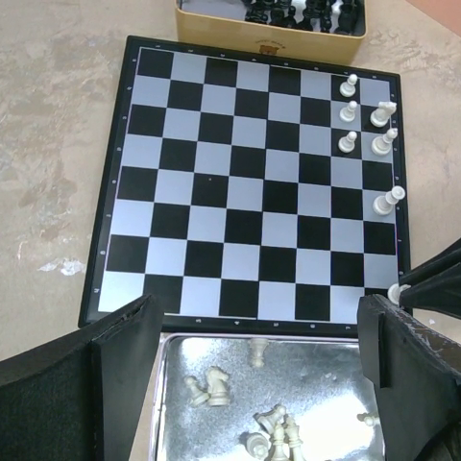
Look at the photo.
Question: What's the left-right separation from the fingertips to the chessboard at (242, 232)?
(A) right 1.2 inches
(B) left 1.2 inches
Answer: B

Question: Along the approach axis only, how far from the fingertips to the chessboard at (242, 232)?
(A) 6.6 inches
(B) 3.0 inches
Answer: A

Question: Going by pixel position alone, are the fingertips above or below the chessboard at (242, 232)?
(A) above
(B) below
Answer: B

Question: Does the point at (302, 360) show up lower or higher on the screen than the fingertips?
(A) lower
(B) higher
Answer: A

